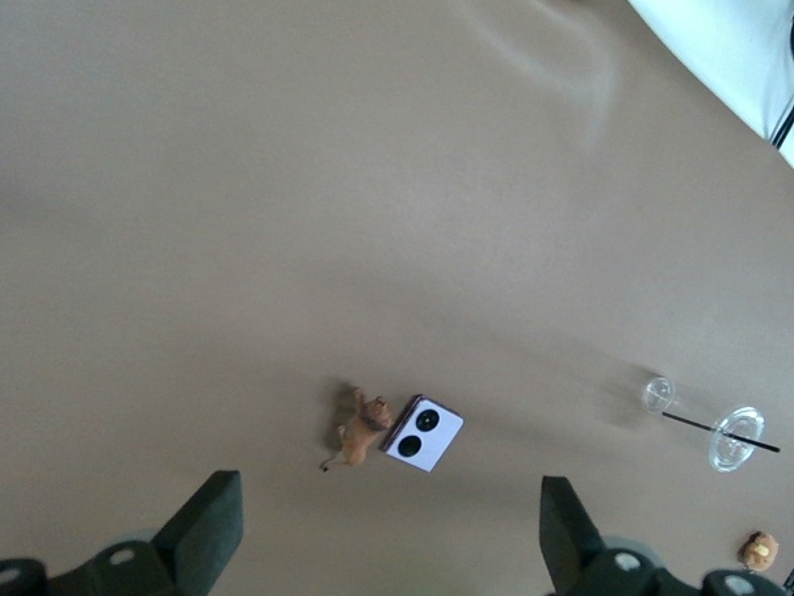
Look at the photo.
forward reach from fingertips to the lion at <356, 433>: 0.403 metres
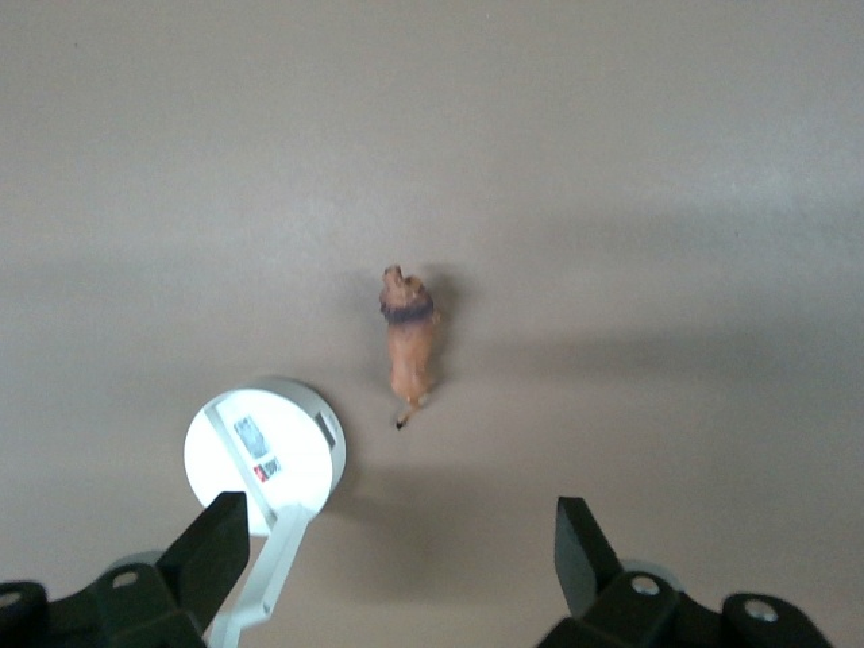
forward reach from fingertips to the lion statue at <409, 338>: 0.172 metres
